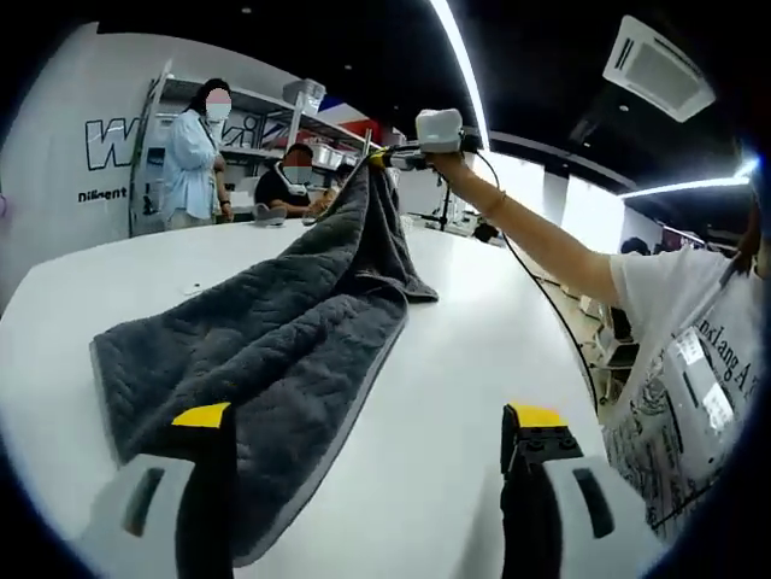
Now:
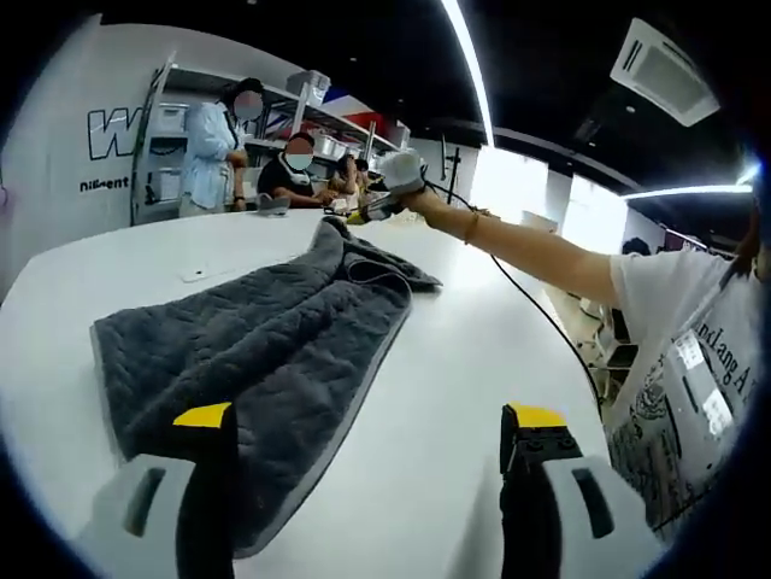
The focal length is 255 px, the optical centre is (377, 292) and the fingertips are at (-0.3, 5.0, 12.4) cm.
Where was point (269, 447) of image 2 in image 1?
[265, 462]
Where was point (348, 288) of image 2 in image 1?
[344, 301]
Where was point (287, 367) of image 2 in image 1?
[282, 382]
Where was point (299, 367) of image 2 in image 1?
[294, 382]
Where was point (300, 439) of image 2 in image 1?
[294, 454]
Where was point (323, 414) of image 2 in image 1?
[317, 429]
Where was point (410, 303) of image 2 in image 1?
[406, 314]
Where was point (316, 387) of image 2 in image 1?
[310, 402]
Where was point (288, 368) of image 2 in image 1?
[283, 383]
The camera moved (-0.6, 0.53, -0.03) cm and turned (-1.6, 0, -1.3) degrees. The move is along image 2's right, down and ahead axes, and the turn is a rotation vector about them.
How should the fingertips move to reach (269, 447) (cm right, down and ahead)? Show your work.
Same point in image 1: (265, 462)
Lens distortion: too large to triangulate
Depth by eye: about 12.5 cm
Right of the camera: about -6.6 cm
Down from the camera: about 9.5 cm
Offset = (right, down, depth) - fingertips = (-6.6, 9.5, 12.5) - (-0.3, 5.0, 12.4) = (-6.3, 4.5, 0.1) cm
If I closed now, would that point be between the fingertips? no
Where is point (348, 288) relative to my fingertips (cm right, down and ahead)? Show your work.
Same point in image 1: (344, 301)
Lens distortion: small
Without the rotation = (344, 301) rotated by (1.6, 0, 1.3) degrees = (344, 293)
Shift in y = 293 - 288 = 5 px, too small to triangulate
Depth by eye: about 33.1 cm
Right of the camera = (x - centre x) * depth / focal length = (348 - 377) * 33.1 / 255 = -3.8 cm
Down from the camera = (y - centre y) * depth / focal length = (288 - 292) * 33.1 / 255 = -0.5 cm
Offset = (right, down, depth) - fingertips = (-3.8, -0.5, 33.1) - (-0.3, 5.0, 12.4) = (-3.5, -5.5, 20.7) cm
If I closed now, would that point be between the fingertips? no
